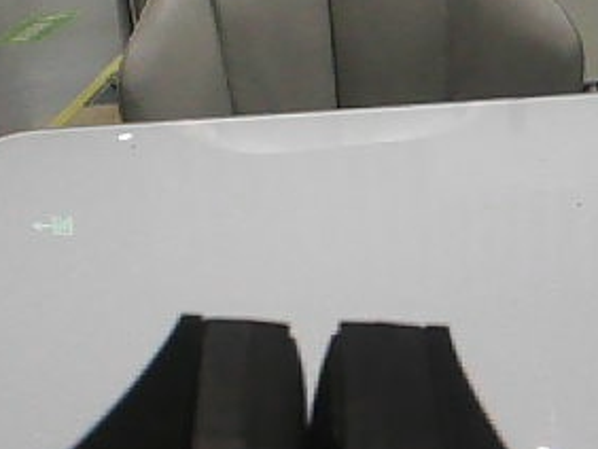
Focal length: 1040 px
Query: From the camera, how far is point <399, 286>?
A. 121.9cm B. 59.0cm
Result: B
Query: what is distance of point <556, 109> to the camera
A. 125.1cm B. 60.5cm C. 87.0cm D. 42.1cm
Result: C
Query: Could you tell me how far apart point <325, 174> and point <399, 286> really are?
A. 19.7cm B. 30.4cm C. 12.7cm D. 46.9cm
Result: A
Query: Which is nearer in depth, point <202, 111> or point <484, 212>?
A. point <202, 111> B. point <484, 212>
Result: B
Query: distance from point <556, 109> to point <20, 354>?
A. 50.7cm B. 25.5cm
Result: A
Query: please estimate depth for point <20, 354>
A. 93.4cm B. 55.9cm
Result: B
